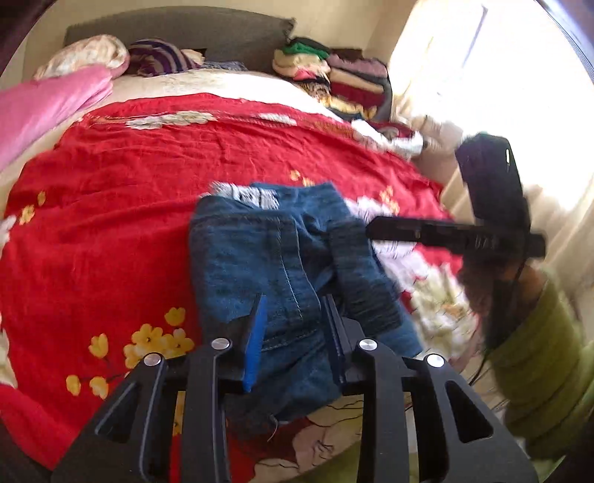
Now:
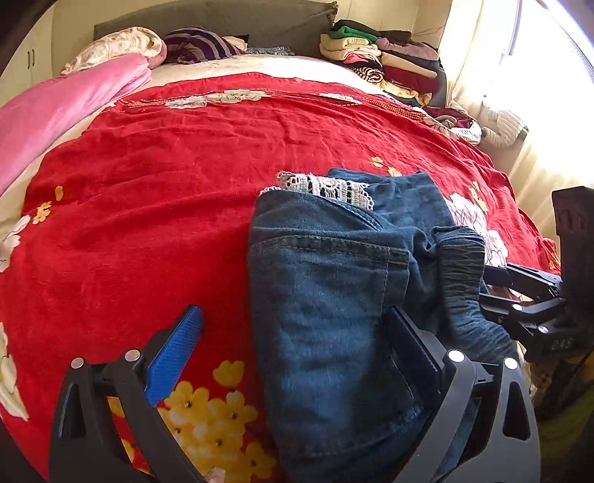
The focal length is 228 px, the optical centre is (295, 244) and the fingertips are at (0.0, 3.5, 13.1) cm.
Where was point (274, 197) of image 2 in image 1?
[206, 201]
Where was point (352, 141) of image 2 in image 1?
[277, 159]
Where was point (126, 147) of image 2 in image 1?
[97, 163]
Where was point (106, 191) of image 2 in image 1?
[83, 199]
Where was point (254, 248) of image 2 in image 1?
[191, 233]
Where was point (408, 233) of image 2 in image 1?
[298, 216]
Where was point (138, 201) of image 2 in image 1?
[110, 207]
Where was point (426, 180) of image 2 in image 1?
[328, 188]
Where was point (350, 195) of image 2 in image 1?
[261, 199]
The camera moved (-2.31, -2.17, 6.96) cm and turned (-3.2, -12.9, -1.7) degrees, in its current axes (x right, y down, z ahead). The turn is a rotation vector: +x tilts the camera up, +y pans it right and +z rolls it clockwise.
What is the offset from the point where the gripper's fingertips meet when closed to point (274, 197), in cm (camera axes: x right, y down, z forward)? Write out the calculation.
Match in image 1: (206, 201)
Lens distortion: too large to triangulate
Depth ≈ 13.0 cm
Right of the camera = (x - centre x) · depth / focal length = (274 - 295) · 13.0 / 228 = -1.2 cm
Down from the camera = (y - centre y) · depth / focal length = (197 - 244) · 13.0 / 228 = -2.7 cm
From the fingertips = (right, down, depth) - fingertips = (-1.2, -2.7, 13.0) - (0.0, 3.5, 13.1) = (-1.2, -6.2, -0.1) cm
Between the fingers? no
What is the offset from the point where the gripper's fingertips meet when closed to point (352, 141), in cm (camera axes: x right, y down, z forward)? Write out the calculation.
Match in image 1: (277, 159)
Lens distortion: too large to triangulate
Depth ≈ 27.8 cm
Right of the camera ≈ 7.8 cm
Down from the camera ≈ -13.9 cm
From the fingertips = (right, down, depth) - fingertips = (7.8, -13.9, 27.8) - (0.0, 3.5, 13.1) = (7.8, -17.4, 14.7) cm
Between the fingers? no
